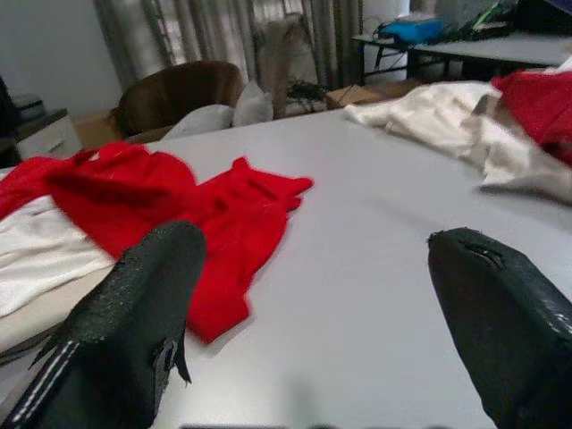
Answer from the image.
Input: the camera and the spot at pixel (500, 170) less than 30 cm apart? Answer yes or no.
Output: no
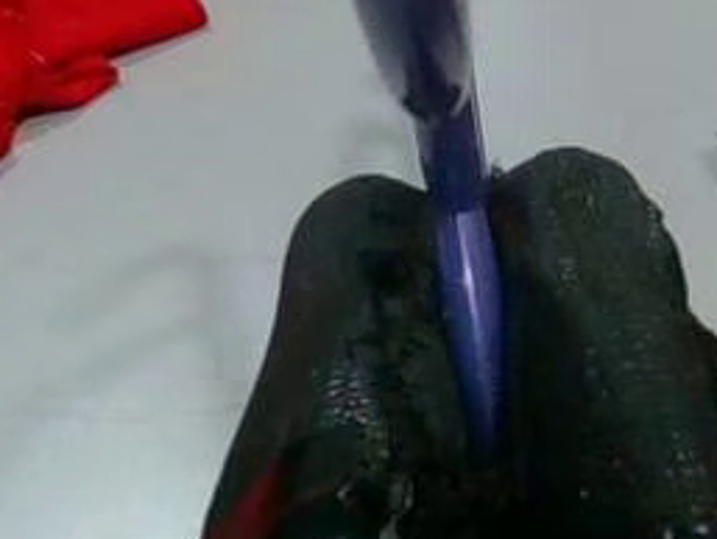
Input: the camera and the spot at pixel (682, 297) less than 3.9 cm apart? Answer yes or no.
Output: no
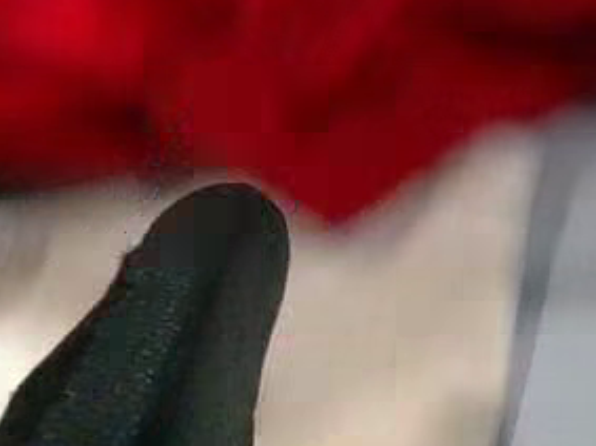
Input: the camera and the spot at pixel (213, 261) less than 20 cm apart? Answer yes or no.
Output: yes
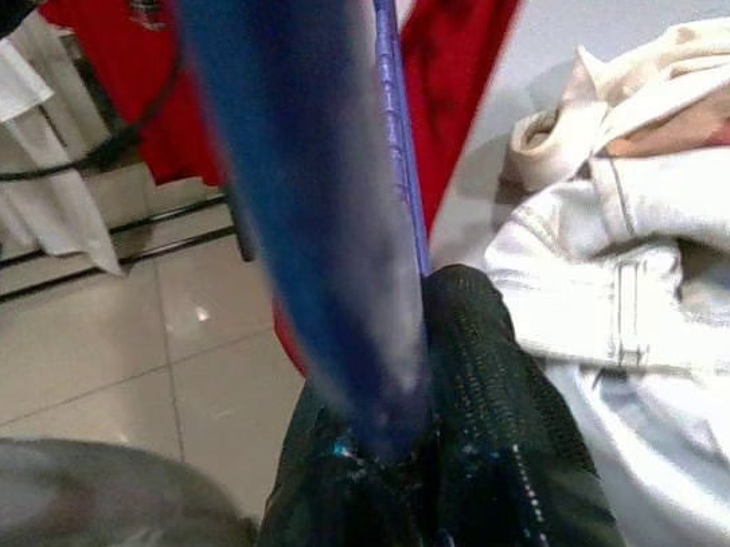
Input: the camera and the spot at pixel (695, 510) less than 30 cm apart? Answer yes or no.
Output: yes
